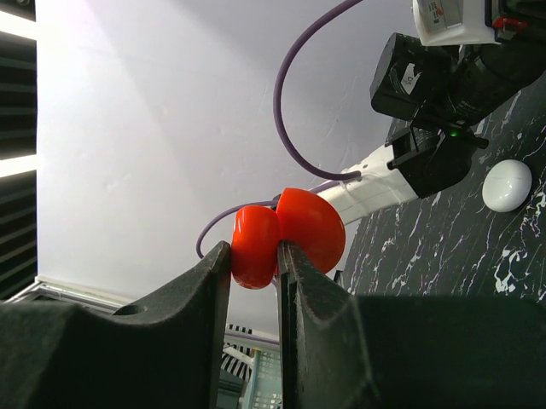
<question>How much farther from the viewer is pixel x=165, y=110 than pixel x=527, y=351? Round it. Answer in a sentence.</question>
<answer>Subtracting the depth of pixel x=527, y=351 from that of pixel x=165, y=110 gives 0.85 m.</answer>
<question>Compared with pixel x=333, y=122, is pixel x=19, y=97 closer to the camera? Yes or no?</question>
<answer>no</answer>
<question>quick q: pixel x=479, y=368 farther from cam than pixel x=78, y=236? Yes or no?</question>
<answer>no</answer>
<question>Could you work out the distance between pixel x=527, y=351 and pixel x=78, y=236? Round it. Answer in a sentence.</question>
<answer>Measured in 3D, the distance from pixel x=527, y=351 to pixel x=78, y=236 is 1.18 m.</answer>
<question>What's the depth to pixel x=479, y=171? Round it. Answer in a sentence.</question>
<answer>Pixel x=479, y=171 is at a depth of 0.38 m.</answer>
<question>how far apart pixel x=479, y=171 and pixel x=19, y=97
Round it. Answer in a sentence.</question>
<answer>The distance of pixel x=479, y=171 from pixel x=19, y=97 is about 2.88 m.</answer>
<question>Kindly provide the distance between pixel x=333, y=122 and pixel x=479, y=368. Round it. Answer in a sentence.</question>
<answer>The straight-line distance between pixel x=333, y=122 and pixel x=479, y=368 is 0.86 m.</answer>
